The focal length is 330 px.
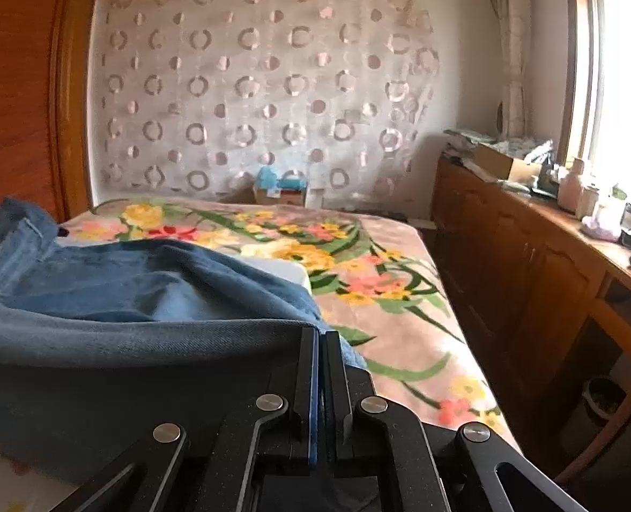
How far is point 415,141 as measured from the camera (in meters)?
1.957

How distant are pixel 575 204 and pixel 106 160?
9.151 feet

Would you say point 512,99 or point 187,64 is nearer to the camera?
point 512,99

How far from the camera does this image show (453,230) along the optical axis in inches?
71.07

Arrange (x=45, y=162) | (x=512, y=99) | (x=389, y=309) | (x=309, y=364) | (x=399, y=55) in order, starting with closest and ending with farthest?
1. (x=309, y=364)
2. (x=389, y=309)
3. (x=45, y=162)
4. (x=512, y=99)
5. (x=399, y=55)

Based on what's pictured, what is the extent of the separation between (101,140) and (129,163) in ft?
0.997

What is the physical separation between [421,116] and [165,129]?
166.1cm

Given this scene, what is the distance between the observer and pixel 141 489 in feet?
0.147

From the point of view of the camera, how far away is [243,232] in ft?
4.129

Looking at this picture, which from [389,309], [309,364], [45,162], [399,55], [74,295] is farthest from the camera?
[399,55]

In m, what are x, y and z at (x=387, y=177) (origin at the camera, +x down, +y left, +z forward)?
(-0.504, -0.461, 2.046)

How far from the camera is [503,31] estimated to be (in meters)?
1.401

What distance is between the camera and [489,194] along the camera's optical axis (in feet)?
4.658

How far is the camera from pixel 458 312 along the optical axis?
5.284ft

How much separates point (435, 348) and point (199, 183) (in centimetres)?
186.1

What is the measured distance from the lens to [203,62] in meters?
1.724

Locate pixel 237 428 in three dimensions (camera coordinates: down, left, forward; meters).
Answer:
(0.039, 0.018, 0.066)

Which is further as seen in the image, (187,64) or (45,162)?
(187,64)

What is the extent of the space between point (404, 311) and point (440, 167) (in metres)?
1.469

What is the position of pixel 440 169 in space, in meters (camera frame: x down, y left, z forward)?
(-0.560, -0.810, 1.983)

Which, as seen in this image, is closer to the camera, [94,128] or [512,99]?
[512,99]

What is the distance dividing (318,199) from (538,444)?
182.1cm

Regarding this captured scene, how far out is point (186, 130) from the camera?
191.7 centimetres
